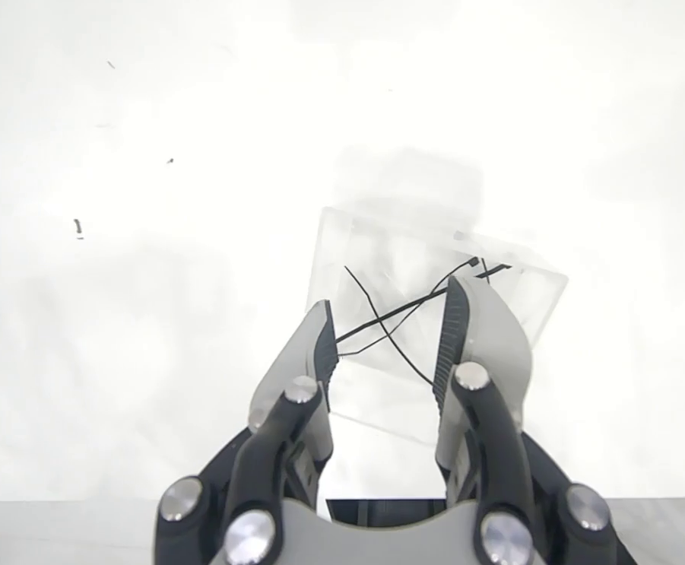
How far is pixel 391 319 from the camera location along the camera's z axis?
0.18m

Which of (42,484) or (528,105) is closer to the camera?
(528,105)

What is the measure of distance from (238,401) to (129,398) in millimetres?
85

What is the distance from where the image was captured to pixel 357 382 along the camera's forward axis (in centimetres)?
20.2

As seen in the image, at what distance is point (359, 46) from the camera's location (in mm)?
150

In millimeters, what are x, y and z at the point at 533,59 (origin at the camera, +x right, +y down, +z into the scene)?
(77, -89, 132)

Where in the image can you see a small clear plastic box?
[537,308]

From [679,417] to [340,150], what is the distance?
0.724 feet

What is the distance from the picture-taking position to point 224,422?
24.1 cm

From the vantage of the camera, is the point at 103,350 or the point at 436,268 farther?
the point at 103,350

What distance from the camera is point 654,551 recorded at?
0.88 meters

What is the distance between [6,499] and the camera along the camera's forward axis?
13.14 inches

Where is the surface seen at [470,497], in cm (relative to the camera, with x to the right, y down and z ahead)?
(2.6, 4.3, 6.3)

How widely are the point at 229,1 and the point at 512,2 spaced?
11.8cm

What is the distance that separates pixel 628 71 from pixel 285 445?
17.8 centimetres

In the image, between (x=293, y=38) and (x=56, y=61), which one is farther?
(x=56, y=61)

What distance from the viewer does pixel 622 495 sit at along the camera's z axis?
0.17 m

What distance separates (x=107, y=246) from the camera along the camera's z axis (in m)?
0.22
